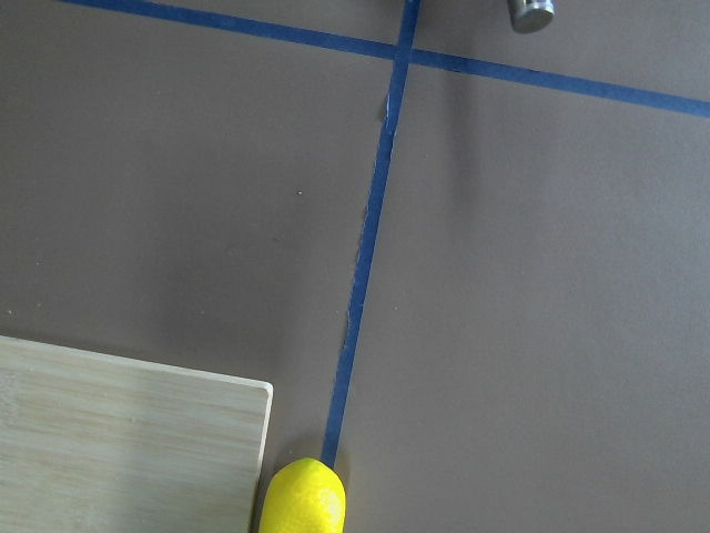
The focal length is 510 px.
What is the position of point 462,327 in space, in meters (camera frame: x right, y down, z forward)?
(0.072, 0.042, 0.350)

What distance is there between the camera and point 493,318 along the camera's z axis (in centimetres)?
35.0

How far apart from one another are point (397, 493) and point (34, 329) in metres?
0.27

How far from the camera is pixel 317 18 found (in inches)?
13.80

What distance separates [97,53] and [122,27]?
2.5 cm

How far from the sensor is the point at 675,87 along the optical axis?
0.35 m

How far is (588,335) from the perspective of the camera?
13.77 inches

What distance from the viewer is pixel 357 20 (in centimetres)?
35.0

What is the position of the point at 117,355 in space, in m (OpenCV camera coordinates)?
(-0.164, 0.063, 0.352)

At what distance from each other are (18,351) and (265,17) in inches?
11.02

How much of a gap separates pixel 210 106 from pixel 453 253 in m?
0.20

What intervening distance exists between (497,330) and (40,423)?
0.31 metres

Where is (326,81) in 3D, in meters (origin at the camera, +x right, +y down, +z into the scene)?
(-0.020, -0.125, 0.350)

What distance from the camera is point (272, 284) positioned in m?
0.35

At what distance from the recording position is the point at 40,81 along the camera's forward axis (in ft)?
1.16

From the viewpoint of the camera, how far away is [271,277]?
1.153 feet

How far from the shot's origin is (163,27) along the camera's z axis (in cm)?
35.2

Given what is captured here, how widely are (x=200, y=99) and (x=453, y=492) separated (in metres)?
0.32
